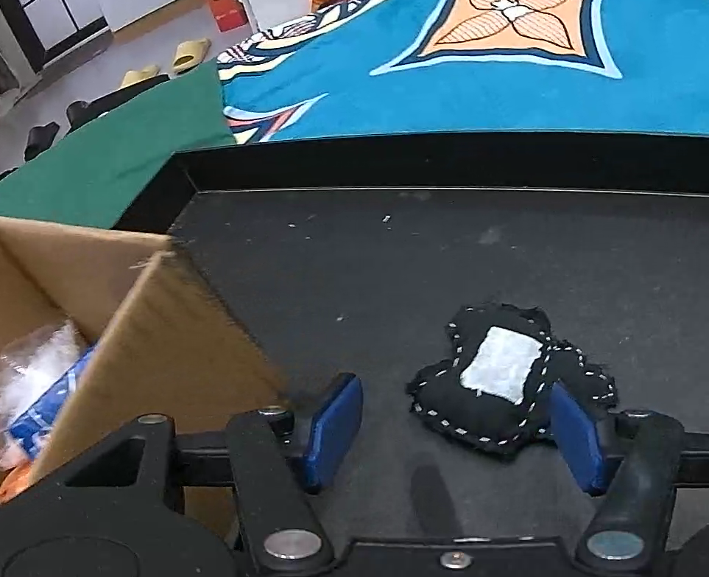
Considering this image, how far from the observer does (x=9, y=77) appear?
2.631m

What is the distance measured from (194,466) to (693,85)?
325 mm

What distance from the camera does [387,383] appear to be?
21.7 cm

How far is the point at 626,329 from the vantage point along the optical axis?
19.0 cm

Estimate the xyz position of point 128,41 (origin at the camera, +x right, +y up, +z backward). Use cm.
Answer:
(-117.3, 117.5, -236.9)

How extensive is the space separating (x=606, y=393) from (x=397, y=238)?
12.8cm

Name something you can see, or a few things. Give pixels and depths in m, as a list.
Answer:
- tray (660, 284): 0.194 m
- black stitched cushion (498, 387): 0.179 m

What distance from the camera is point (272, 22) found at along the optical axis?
137.2 centimetres

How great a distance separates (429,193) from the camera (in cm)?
27.6

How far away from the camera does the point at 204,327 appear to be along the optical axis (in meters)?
0.163

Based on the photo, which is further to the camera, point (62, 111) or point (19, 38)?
point (19, 38)

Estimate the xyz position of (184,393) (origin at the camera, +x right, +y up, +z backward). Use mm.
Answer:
(-51, -31, -156)

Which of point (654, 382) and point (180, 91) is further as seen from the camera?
point (180, 91)

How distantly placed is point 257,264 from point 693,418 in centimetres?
22.0

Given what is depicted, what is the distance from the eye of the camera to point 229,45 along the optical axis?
1.786 m

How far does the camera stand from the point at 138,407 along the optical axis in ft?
0.468

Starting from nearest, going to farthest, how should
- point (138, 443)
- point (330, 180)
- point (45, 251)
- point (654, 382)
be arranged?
point (138, 443)
point (654, 382)
point (45, 251)
point (330, 180)

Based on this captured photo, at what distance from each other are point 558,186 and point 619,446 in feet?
0.593
